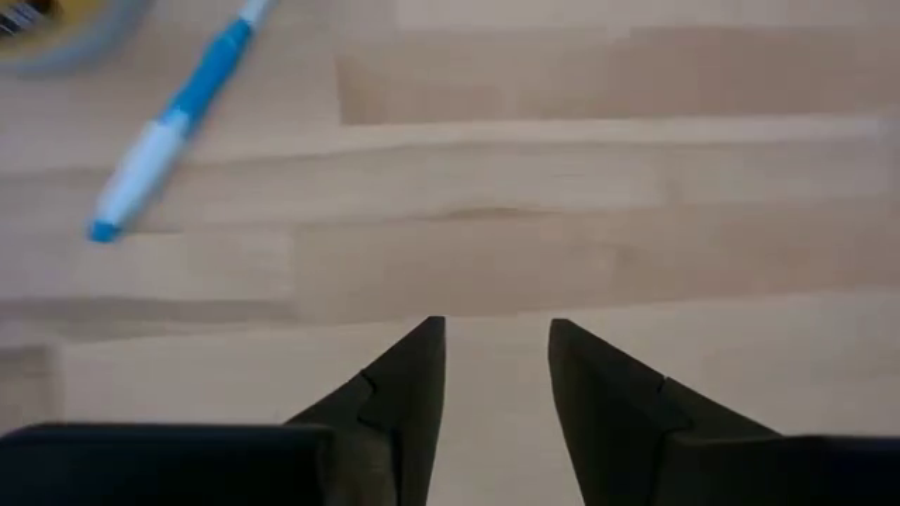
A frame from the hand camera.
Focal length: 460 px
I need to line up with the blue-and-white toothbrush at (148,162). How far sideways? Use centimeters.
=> That's 15 cm to the left.
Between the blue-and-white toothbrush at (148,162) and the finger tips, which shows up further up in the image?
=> In the image, the blue-and-white toothbrush at (148,162) appears further up.
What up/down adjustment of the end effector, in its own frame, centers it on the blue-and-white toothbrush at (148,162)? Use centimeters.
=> The gripper should go 3 cm up.
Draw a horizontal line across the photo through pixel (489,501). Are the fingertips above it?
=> Yes.
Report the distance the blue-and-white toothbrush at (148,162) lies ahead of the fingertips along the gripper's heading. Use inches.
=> Close to 4 in.
